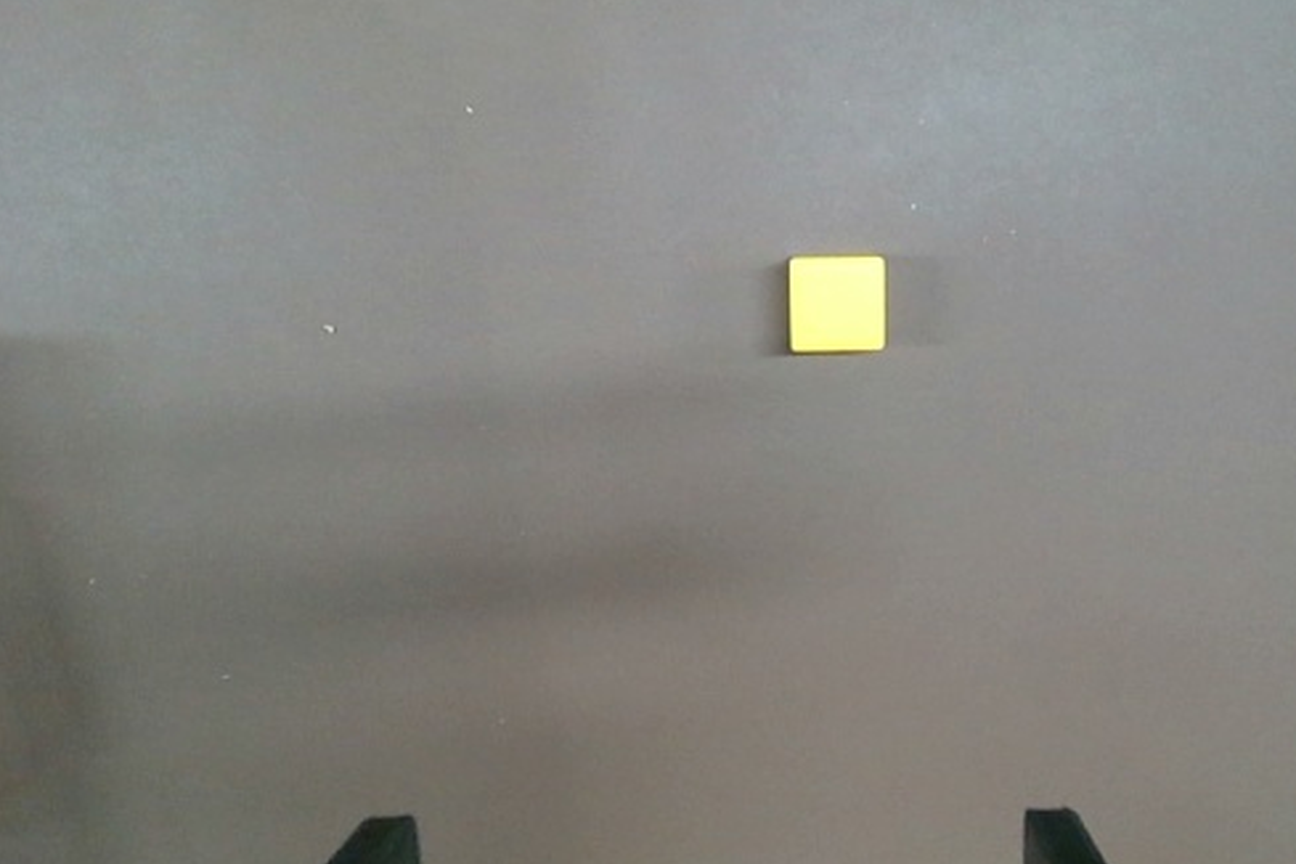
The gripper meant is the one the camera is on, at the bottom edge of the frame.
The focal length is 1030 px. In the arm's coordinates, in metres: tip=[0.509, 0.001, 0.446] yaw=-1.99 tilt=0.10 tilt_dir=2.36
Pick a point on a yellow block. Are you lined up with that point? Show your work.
Yellow block: at (833, 290)
Going straight down, the gripper lands at: (792, 393)
Offset right in the image: about 0.024 m
Offset up in the image: about 0.062 m
Image right, in the arm's axes = (cos(yaw), sin(yaw)) = (cos(-1.99), sin(-1.99)) = (-0.407, -0.913)
Image up, in the arm's axes = (-sin(yaw), cos(yaw)) = (0.913, -0.407)
Move = offset right * image right + offset up * image up = 0.024 * (-0.407, -0.913) + 0.062 * (0.913, -0.407) = (0.047, -0.047) m
New position = tip + move = (0.509, 0.001) + (0.047, -0.047) = (0.556, -0.046) m
Length of the move = sqrt(0.047^2 + (-0.047)^2) = 0.066 m
Lined up (within 0.02 m)? 0.066 >= 0.02, so no
